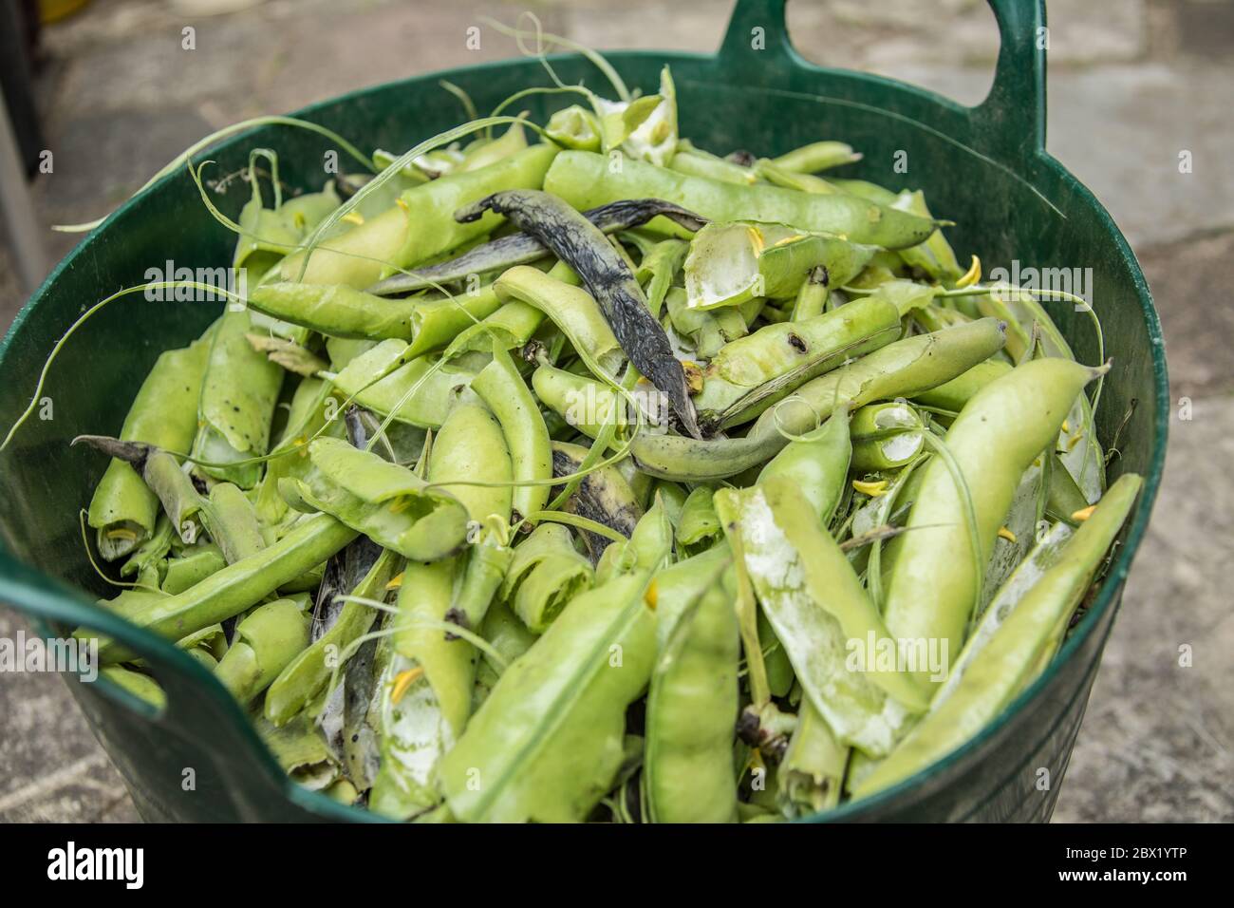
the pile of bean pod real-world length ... 350 mm.
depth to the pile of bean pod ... 592 mm.
